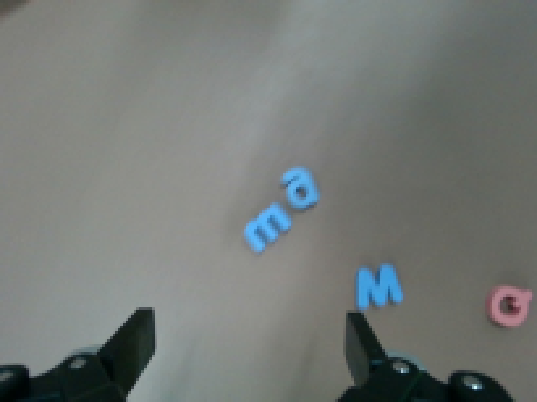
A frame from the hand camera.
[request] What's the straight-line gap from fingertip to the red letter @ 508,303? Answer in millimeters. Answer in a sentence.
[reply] That's about 245 millimetres.
